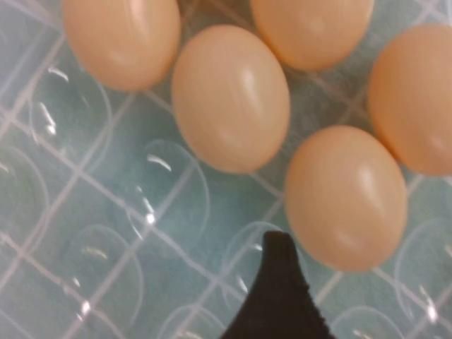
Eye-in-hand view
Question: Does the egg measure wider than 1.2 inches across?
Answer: yes

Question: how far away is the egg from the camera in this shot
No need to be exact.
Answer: about 6 inches

